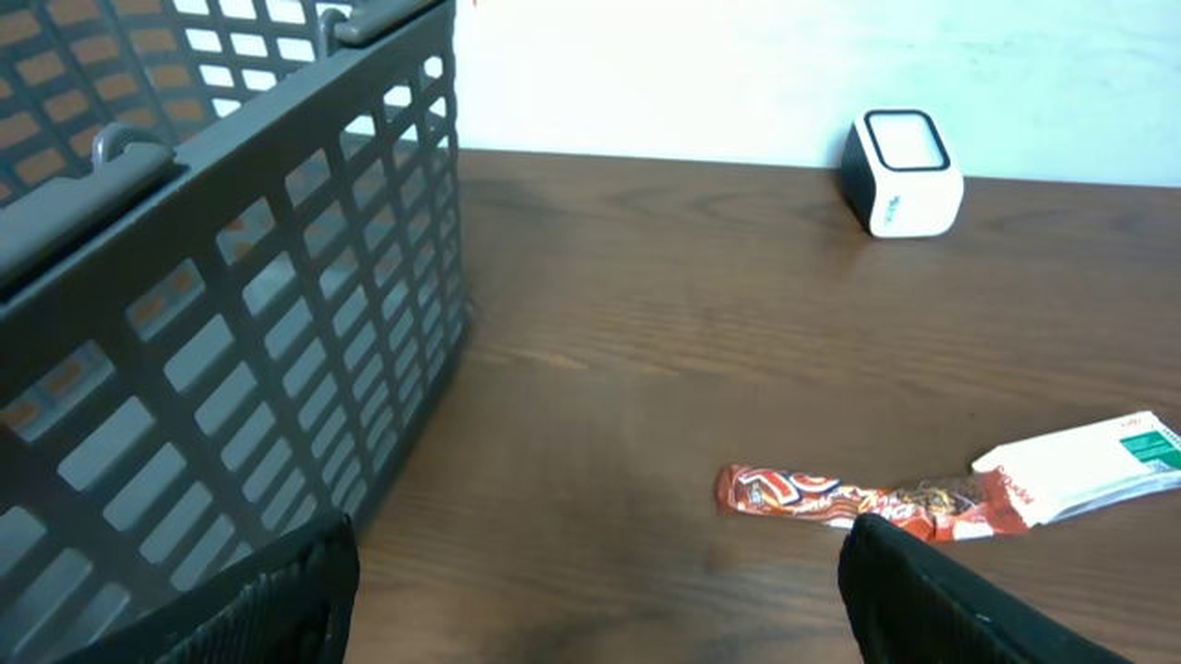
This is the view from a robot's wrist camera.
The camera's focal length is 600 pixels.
gripper aperture needed for the white scanner @ [906, 174] (m)?
=> It measures about 0.120 meters.
Depth to the red snack wrapper @ [868, 498], please. Use m.
=> 0.369 meters from the camera.
